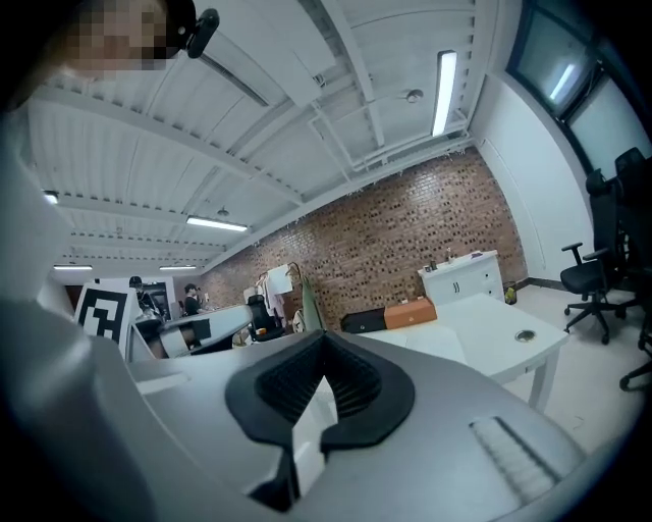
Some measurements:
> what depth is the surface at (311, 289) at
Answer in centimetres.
Roughly 253.8 centimetres.
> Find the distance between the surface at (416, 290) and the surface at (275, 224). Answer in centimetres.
Best guess: 303.0 centimetres.
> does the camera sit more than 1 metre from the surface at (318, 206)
yes
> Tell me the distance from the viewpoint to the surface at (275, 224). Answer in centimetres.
Roughly 331.7 centimetres.
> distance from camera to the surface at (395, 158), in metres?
The surface at (395, 158) sits about 2.241 metres away.
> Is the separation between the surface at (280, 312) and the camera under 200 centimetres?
no
